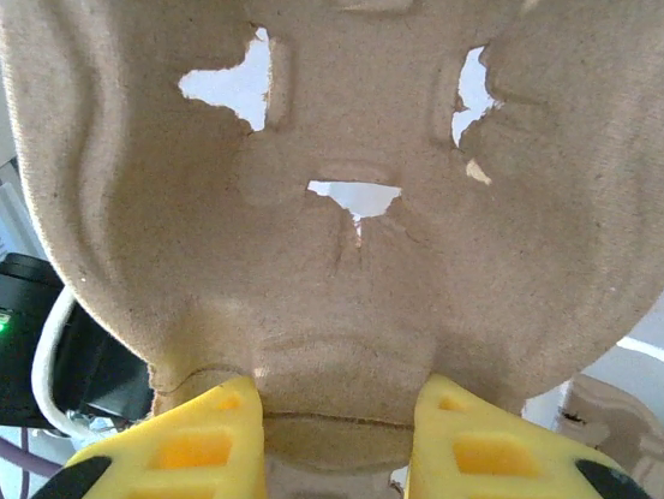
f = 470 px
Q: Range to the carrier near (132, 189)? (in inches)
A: Looks like 3.0 in.
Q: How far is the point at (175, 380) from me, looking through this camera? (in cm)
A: It's 8.8 cm away.
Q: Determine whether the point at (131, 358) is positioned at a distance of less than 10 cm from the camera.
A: no
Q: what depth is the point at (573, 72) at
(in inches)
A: Close to 2.9 in.
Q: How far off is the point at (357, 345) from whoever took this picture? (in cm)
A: 8.4 cm, roughly.
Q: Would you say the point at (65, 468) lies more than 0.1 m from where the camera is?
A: no
